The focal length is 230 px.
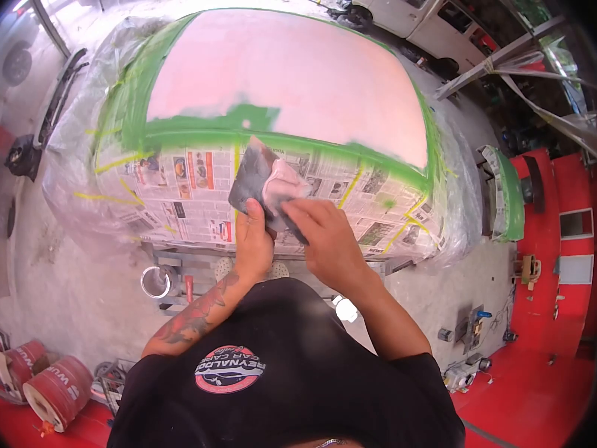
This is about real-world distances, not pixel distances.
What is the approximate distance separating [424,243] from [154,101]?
1630 millimetres

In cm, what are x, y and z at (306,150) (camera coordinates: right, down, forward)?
(3.1, -26.5, 80.0)

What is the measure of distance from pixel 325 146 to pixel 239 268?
0.647m

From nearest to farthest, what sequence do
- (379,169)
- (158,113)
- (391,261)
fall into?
(158,113) < (379,169) < (391,261)

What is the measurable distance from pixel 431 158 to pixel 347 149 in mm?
629

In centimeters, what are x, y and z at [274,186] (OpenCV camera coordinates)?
(-3.4, -5.3, 31.9)

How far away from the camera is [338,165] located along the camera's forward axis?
0.854 metres

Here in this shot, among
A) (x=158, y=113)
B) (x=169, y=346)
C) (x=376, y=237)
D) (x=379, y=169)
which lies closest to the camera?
(x=169, y=346)

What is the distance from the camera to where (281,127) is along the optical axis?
0.796 m

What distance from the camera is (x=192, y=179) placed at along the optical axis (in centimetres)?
81.8

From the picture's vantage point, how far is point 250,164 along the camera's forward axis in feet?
0.952

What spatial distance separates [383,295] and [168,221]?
3.411ft

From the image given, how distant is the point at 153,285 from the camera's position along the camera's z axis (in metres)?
1.116

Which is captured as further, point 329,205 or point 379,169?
point 379,169

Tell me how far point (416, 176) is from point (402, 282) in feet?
5.975

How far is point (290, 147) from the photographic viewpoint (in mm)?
785

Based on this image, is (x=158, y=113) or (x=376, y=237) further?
(x=376, y=237)

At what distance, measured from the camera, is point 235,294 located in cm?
31.1

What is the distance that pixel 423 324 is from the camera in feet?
7.430

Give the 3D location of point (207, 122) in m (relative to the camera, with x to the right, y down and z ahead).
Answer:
(-0.325, -0.370, 0.729)

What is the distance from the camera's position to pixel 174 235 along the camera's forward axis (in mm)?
1098

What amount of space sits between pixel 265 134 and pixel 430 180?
886 millimetres
